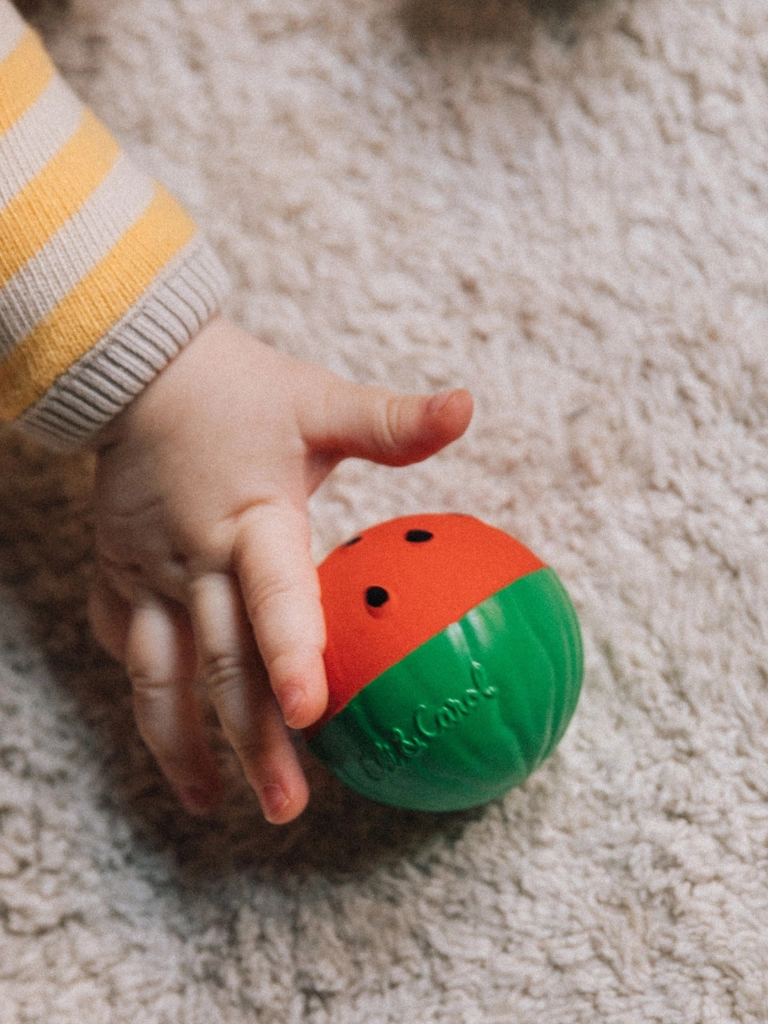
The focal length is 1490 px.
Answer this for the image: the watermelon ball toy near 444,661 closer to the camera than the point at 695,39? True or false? True.
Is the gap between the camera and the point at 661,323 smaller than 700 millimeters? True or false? True.
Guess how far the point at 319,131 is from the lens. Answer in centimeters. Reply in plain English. The range from the camera to the point at 319,131 is 38.5 centimeters.
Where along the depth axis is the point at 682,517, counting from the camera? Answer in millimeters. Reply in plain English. The point at 682,517 appears at a camera distance of 363 millimeters.
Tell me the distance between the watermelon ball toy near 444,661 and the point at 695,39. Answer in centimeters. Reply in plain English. The vector from the watermelon ball toy near 444,661 to the point at 695,39 has a length of 18.2 centimeters.
